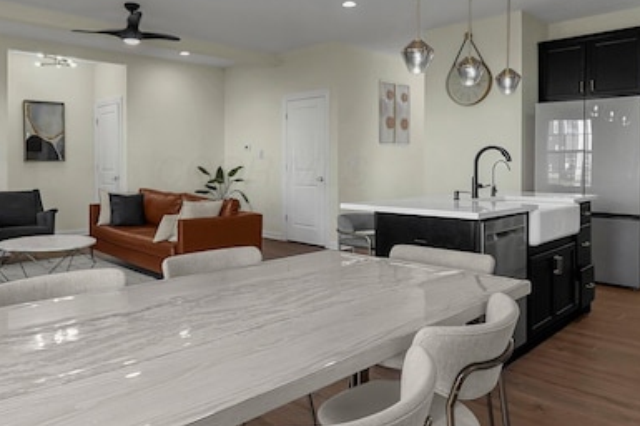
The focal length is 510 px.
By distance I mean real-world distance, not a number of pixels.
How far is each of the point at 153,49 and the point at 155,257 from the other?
3.14 metres

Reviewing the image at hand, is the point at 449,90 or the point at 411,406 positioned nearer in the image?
the point at 411,406

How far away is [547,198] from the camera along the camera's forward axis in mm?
4122

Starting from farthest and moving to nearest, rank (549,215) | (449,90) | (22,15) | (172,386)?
(449,90) > (22,15) > (549,215) > (172,386)

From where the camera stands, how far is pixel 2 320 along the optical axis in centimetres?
129

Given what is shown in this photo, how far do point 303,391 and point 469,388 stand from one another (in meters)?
0.53

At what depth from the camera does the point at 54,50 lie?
618 cm

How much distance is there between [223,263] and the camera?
83.4 inches

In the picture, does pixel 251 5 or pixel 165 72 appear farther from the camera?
pixel 165 72

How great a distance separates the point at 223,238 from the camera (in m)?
4.96

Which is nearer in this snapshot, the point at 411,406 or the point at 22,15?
the point at 411,406

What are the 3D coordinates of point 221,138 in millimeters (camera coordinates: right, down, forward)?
(-1652, -1237, 8343)

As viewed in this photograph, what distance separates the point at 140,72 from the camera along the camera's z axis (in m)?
7.14

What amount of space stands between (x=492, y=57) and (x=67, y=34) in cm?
491

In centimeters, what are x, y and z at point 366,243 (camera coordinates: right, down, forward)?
(37, 25, 449)

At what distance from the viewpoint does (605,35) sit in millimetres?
5252

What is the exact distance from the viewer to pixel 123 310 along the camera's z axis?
142 centimetres

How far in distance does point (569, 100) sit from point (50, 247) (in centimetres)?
524

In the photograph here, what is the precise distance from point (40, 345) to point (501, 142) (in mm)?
5301

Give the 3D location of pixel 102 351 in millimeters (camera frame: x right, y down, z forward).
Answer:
(-481, 303, 1109)

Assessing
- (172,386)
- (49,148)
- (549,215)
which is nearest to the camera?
(172,386)

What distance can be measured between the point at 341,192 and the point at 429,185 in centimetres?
116

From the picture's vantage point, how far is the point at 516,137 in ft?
18.1
